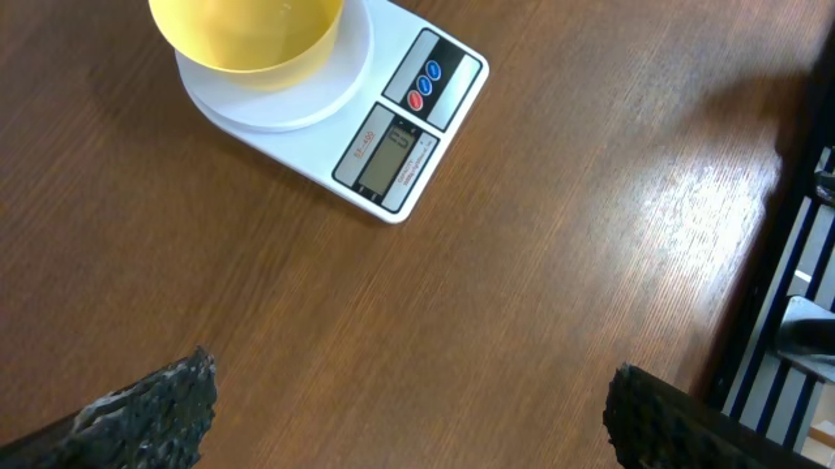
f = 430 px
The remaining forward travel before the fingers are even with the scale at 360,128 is 24 centimeters.
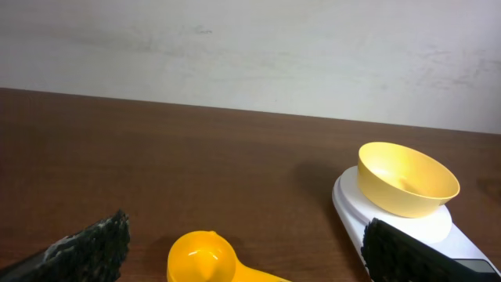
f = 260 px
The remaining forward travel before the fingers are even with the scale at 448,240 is 15 centimeters.
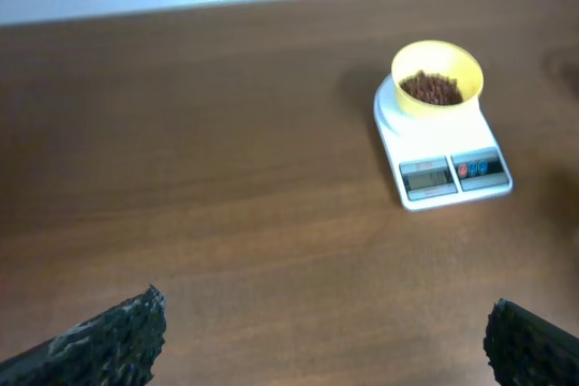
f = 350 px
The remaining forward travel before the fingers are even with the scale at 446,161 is 37 centimeters.
